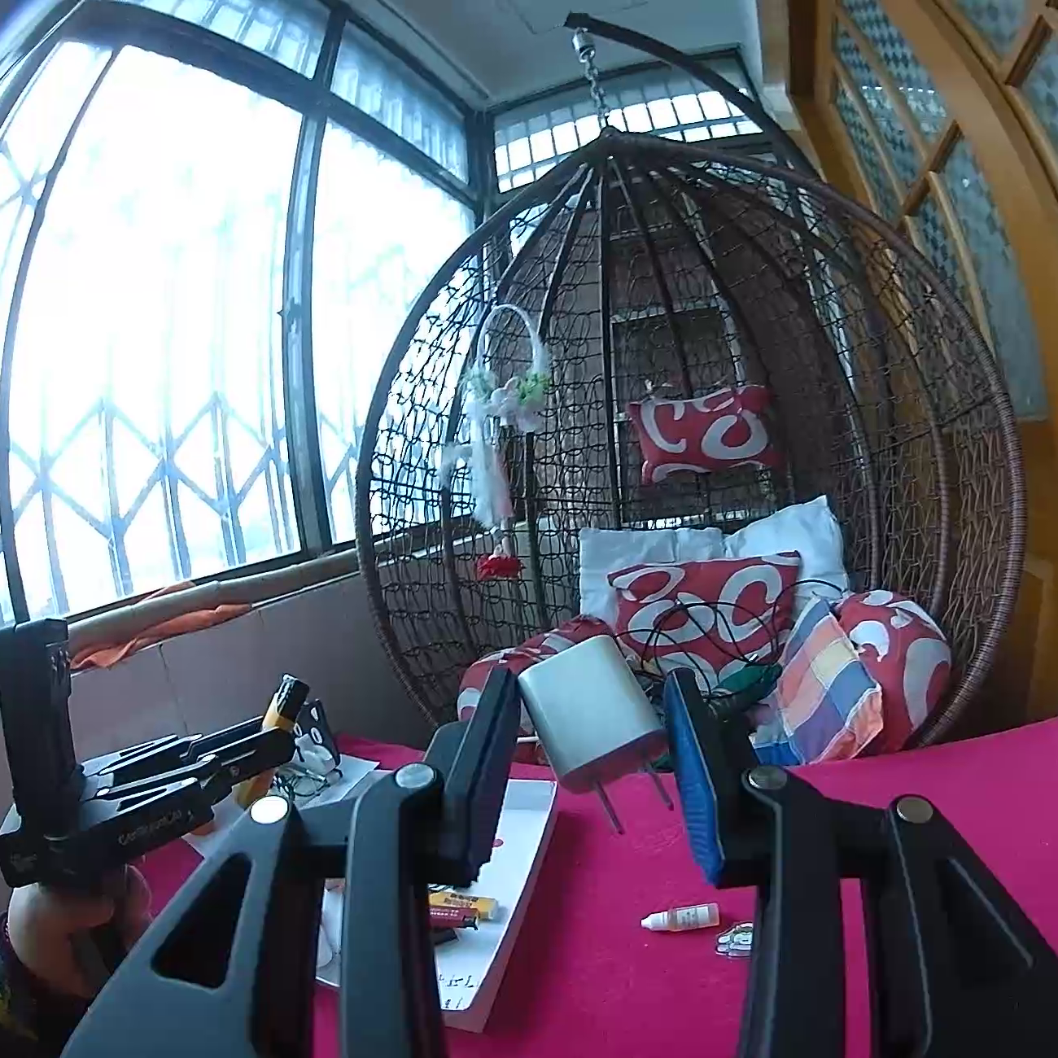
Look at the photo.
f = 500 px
> Not the length, the width: how wide is the white plug-in charger block (centimeters)?
Around 2.6 cm, I'd say.
> Tell me which of the little charm and the white plug-in charger block sits nearer to the lens.
Going with the white plug-in charger block.
> Tell me the distance from the viewpoint to the small white dropper bottle. (Unit: centimeters)
31.2 cm from the camera.
